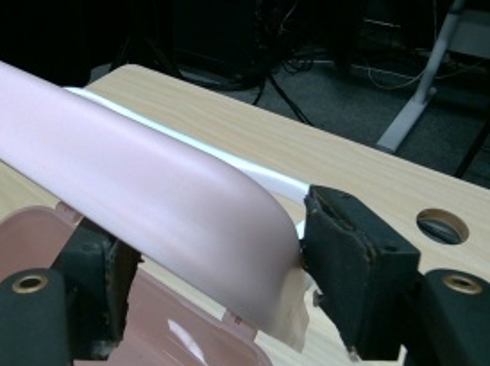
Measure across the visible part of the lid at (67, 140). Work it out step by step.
Real span: about 2.1 cm
Edge pixels: (39, 184), (92, 103)
Apparent span = sqrt((92 - 39)^2 + (184 - 103)^2) = 97 px
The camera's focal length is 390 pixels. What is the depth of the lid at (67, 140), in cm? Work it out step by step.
Depth = focal length * real span / apparent span = 390 * 2.1 / 97 = 8.4 cm
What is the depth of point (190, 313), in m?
0.24
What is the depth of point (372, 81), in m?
1.76
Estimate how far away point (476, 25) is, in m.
1.32
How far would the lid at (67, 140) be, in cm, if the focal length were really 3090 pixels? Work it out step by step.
Depth = focal length * real span / apparent span = 3090 * 2.1 / 97 = 66.9 cm
